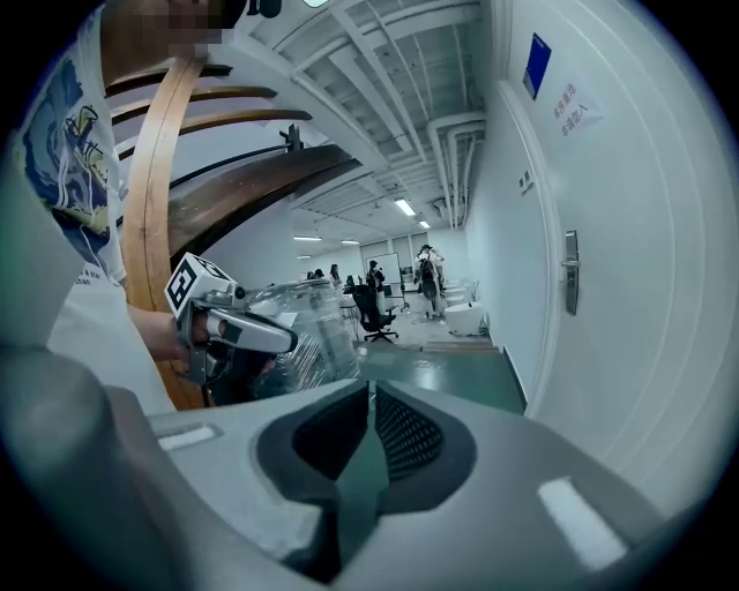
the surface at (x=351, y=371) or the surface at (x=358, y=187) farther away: The surface at (x=358, y=187)
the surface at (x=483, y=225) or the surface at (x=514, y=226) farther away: The surface at (x=483, y=225)
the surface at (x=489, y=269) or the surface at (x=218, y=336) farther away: The surface at (x=489, y=269)
